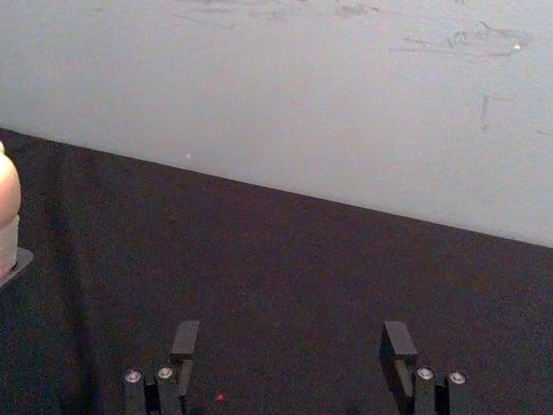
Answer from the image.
Is the surface at <13, 98> or is the surface at <433, 314> the farther one from the camera? The surface at <13, 98>.
How much distance separates the camera from the surface at <341, 54>, in centimeters? 35.0 centimeters.
Tell me how far into the scene the surface at <479, 216> sits, measured from the camera. (in centimeters) 38.2 centimeters.
Now find how far the surface at <341, 54> is from the surface at <26, 207>. (in centimeters) 28.5 centimeters.
I'd like to know the distance between the surface at <479, 216> and the surface at <317, 287>. (in centimeters) 16.8 centimeters.
How far apart are the surface at <13, 98> and the surface at <383, 264> in real space, point to point, in centimeters? 42.4 centimeters.
